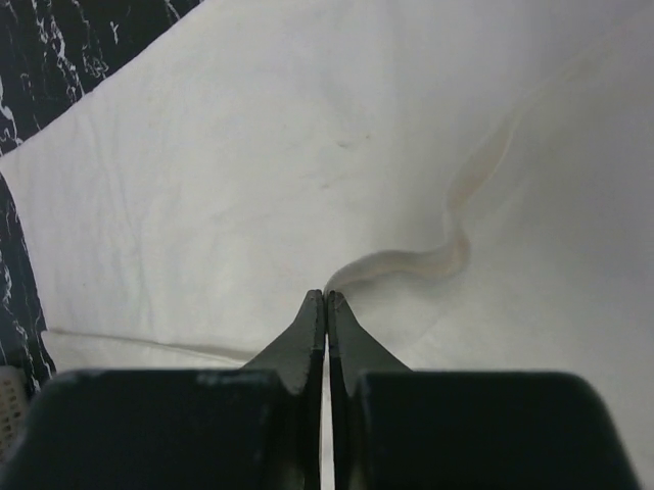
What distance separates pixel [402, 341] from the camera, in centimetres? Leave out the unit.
20

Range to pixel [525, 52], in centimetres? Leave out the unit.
15

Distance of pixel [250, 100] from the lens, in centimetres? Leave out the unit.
23

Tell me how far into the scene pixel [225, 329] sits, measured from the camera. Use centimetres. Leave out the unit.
28

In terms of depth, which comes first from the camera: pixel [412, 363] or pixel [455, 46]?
pixel [455, 46]

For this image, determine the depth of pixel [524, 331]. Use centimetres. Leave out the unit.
17

